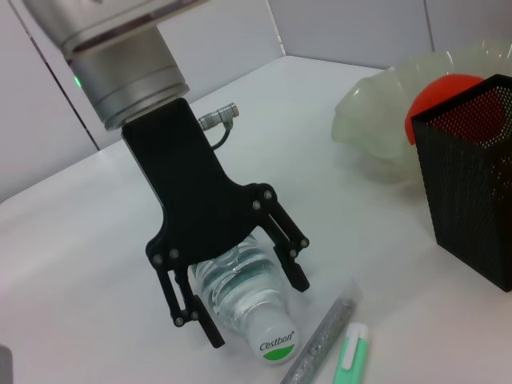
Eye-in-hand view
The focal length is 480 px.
Wider than 5 cm? I mean the white cap. No.
Estimate the true distance between the white cap at pixel (270, 335) and the bottle at pixel (241, 283). Approximately 4.3 cm.
Depth reading at the white cap? Approximately 31.5 cm.
What's the distance to the bottle from the camera position? Approximately 34.0 cm.
